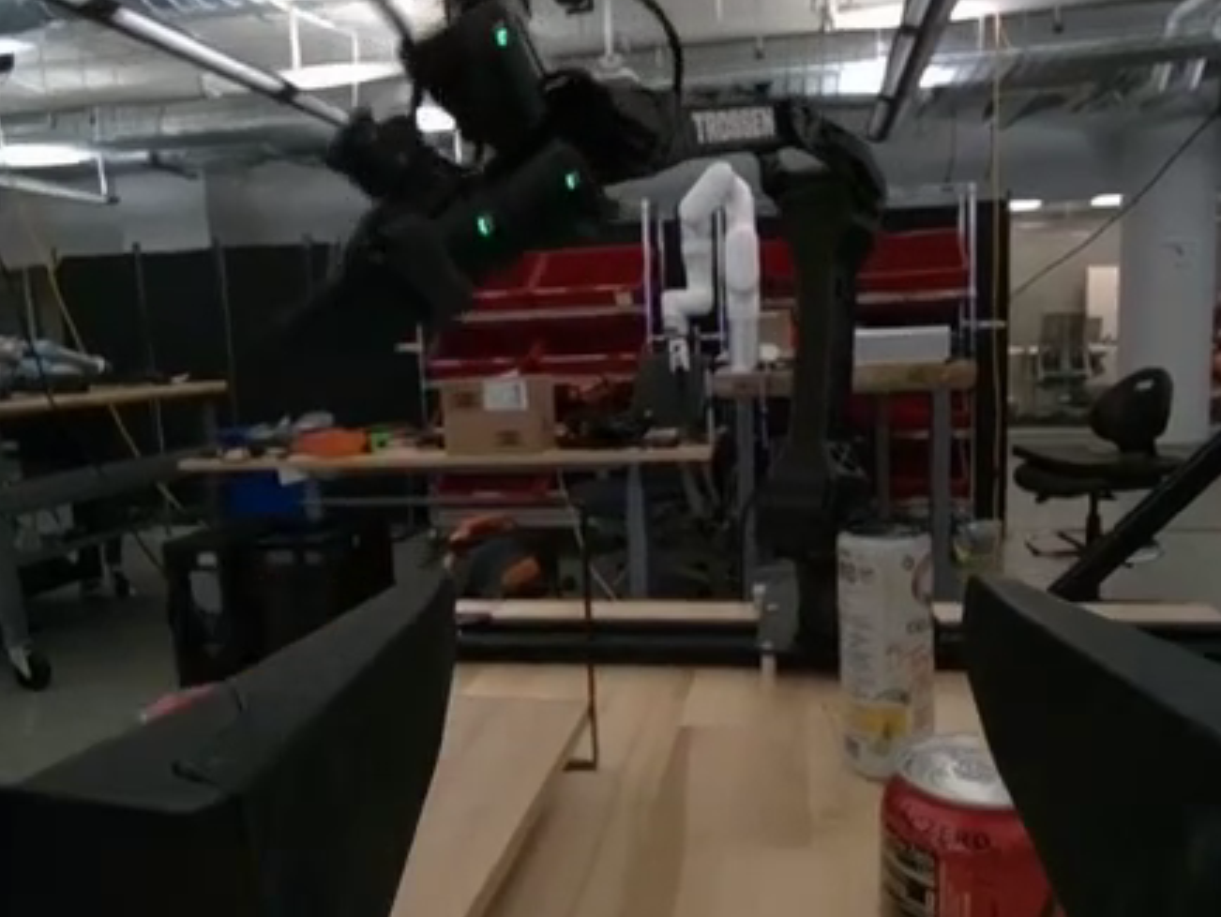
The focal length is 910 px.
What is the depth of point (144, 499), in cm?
368.4
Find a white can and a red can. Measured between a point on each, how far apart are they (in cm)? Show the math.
White can: pixel (881, 552), depth ≈ 53.3 cm
Red can: pixel (969, 909), depth ≈ 29.6 cm
Difference in the image plane ≈ 10.0 cm
Depth difference = 53.3 - 29.6 = 23.7 cm
Straight-line distance = √(difference in the image plane² + depth difference²) = √(10.0² + 23.7²) = 25.7 cm
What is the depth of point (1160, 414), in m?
3.105
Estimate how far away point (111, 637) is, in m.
3.681
